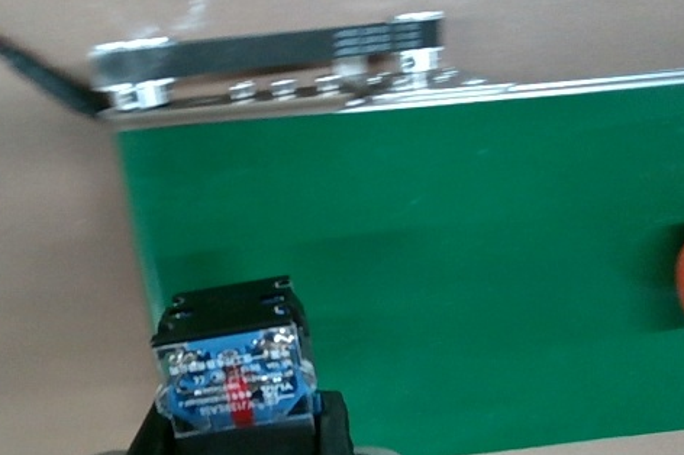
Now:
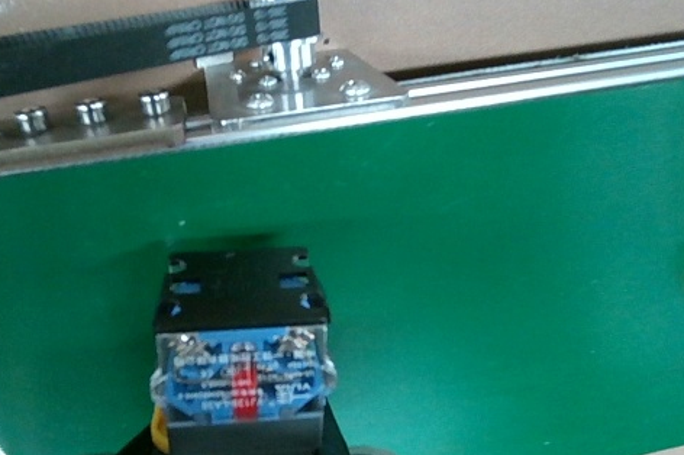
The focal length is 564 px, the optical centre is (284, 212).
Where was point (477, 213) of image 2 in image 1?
[563, 179]
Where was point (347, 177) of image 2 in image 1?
[463, 142]
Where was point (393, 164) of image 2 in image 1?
[499, 134]
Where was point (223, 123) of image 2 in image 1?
[375, 98]
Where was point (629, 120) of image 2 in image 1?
out of view
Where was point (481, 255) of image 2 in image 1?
[565, 216]
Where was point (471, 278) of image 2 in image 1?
[557, 236]
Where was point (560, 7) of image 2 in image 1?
[626, 41]
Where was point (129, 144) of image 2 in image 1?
[310, 107]
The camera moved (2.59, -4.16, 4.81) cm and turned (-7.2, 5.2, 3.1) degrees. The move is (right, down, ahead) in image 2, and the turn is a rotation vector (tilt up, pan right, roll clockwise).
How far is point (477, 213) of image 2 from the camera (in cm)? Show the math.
Match in image 1: (563, 179)
Lens distortion: small
Without the rotation = (563, 179) rotated by (7.2, -5.2, -3.1) degrees = (502, 96)
Parallax in y = 96 - 213 = -117 px
Pixels from centre = 96 - 212 = -116 px
Depth = (focal length × move down - pixels from centre × move ahead) / parallax = (564 × (-4.16) - (-116) × 4.81) / (-117) = (-2346.24 - (-557.96)) / (-117) = -1788.28 / (-117) = 15.3 cm
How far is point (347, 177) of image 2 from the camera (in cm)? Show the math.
Match in image 1: (463, 142)
Lens distortion: small
Without the rotation = (463, 142) rotated by (7.2, -5.2, -3.1) degrees = (406, 63)
Parallax in y = 63 - 177 = -114 px
Pixels from centre = 63 - 212 = -149 px
Depth = (focal length × move down - pixels from centre × move ahead) / parallax = (564 × (-4.16) - (-149) × 4.81) / (-114) = (-2346.24 - (-716.69)) / (-114) = -1629.55 / (-114) = 14.3 cm
